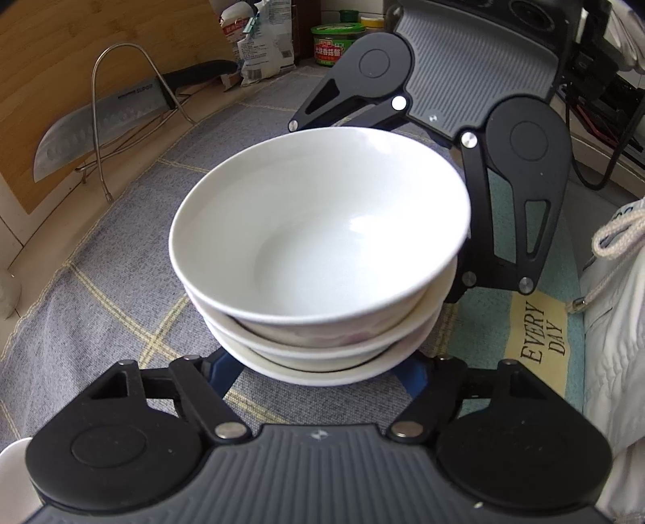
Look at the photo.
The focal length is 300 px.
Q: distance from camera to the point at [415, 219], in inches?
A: approx. 4.9 inches
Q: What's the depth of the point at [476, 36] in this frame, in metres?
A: approx. 0.090 metres
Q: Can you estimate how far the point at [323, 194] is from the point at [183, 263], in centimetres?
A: approx. 7.9 centimetres
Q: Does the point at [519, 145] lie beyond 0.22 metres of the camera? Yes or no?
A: no
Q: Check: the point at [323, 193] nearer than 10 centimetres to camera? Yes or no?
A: no
